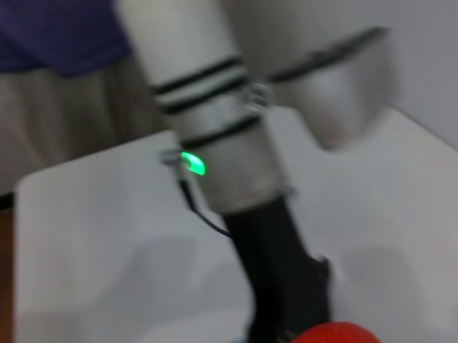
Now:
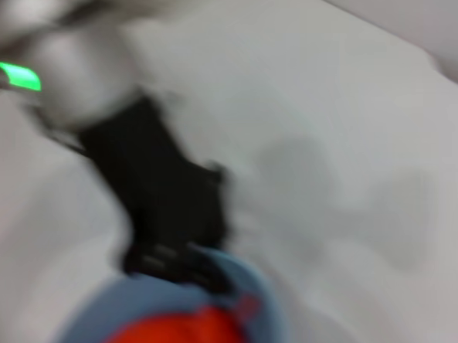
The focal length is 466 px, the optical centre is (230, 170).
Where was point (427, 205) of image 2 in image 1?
out of view
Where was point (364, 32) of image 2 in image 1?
out of view
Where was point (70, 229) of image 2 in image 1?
[175, 307]
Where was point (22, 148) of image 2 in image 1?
[144, 215]
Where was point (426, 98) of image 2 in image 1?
out of view
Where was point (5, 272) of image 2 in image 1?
[109, 333]
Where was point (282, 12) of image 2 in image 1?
[407, 142]
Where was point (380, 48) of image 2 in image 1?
out of view
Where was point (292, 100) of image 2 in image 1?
[410, 234]
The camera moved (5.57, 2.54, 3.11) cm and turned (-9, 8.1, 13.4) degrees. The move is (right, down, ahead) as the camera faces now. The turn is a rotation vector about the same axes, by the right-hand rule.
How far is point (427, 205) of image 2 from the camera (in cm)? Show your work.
Match in image 1: out of view, so can't triangulate
Depth by eye ≈ 38.0 cm
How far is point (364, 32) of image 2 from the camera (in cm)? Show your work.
Match in image 1: out of view, so can't triangulate
Depth by eye ≈ 56.4 cm
